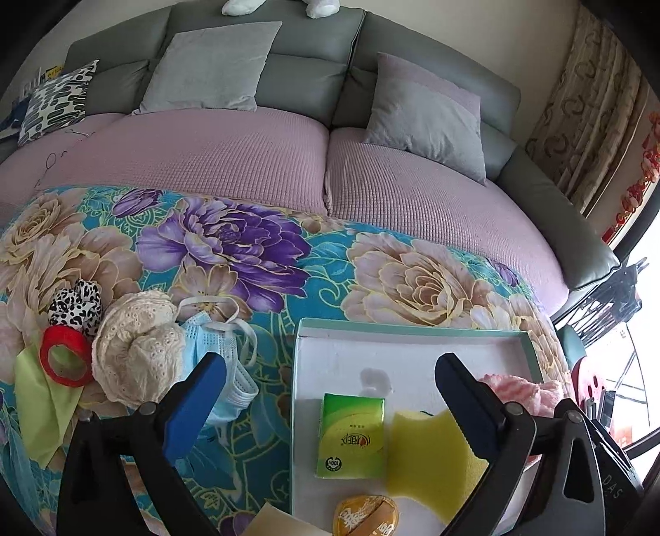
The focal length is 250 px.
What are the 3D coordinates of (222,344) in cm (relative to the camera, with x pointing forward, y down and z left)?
(17.6, 4.6, 8.0)

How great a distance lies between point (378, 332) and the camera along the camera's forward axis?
21.1 centimetres

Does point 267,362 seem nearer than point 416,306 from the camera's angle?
Yes

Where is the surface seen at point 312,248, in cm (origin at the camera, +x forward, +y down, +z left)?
(28.0, -3.9, 1.8)

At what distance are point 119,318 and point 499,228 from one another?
653mm

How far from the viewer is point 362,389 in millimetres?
195

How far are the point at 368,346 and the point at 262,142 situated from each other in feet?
1.407

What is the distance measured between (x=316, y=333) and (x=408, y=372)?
0.301 feet

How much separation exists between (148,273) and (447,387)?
262 millimetres

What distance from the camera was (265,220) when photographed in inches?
11.55

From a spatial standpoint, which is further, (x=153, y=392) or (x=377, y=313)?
(x=377, y=313)

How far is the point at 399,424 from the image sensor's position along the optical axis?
162 millimetres

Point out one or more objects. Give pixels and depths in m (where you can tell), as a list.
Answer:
- yellow-green sponge (433, 458)
- green tissue pack (353, 437): 0.148 m
- leopard scrunchie (76, 307)
- green cloth (45, 408)
- blue face mask (219, 351)
- cream lace cloth (136, 346)

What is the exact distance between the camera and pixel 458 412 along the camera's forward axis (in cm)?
8.2

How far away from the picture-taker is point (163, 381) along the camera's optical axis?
0.382 feet

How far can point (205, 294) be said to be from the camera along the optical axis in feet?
0.700

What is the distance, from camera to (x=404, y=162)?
53.3 cm
